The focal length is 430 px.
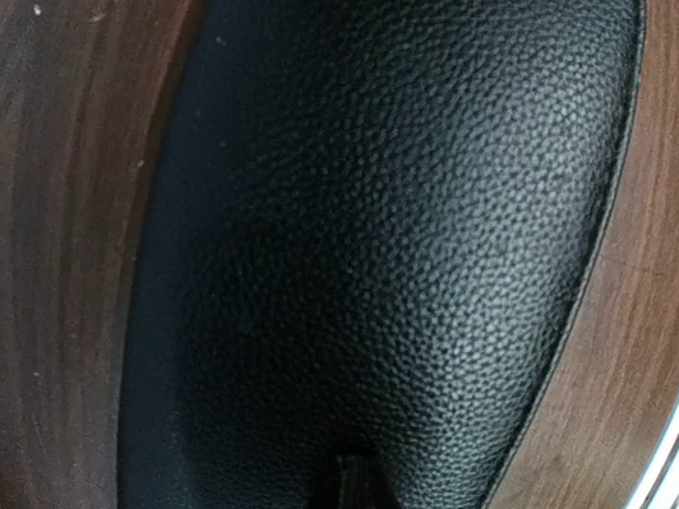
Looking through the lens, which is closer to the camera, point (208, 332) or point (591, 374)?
point (208, 332)

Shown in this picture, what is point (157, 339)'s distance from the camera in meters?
0.09

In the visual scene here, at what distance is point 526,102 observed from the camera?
0.263ft

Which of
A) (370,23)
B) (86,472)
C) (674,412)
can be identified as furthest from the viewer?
(674,412)

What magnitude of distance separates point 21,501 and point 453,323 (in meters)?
0.18

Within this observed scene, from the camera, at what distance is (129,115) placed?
108mm

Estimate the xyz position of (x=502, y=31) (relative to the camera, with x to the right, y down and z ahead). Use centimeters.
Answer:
(3.4, -4.7, 7.8)

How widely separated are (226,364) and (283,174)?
43mm

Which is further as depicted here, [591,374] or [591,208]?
[591,374]

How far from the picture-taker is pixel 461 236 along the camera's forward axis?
3.32 inches

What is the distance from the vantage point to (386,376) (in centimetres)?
8.8

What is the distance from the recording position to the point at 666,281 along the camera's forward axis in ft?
0.43

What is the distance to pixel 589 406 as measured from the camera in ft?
0.44

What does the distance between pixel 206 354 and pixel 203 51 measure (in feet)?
0.23

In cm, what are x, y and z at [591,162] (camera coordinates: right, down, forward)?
(5.5, -2.0, 8.2)

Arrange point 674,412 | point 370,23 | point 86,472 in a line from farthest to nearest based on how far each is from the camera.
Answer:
point 674,412 > point 86,472 > point 370,23

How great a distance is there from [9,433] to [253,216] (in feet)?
0.42

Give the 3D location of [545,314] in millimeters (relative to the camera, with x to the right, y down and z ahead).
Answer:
(45, 13, 87)

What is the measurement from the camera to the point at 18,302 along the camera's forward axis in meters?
0.11

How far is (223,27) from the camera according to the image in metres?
0.09

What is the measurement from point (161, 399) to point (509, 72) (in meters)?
0.11

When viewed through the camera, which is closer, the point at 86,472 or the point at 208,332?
the point at 208,332

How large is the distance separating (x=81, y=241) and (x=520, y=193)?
0.383ft
